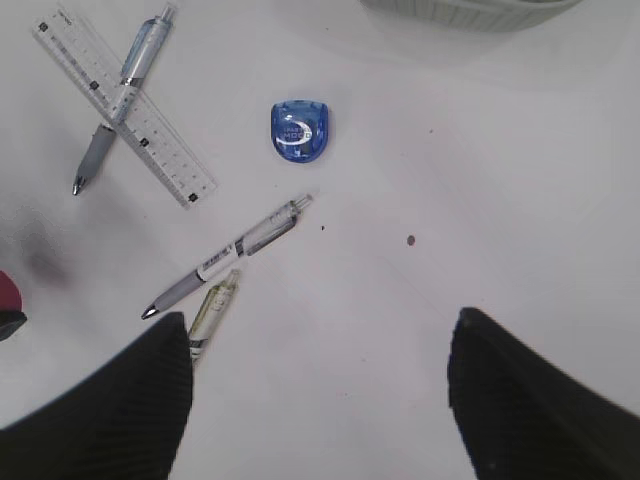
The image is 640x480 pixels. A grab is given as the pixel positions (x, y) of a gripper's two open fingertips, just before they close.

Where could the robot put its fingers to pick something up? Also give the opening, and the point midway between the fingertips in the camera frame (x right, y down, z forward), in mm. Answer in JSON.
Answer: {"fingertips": [[260, 133], [344, 131]], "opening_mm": 57, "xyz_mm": [-14, -60, 328]}

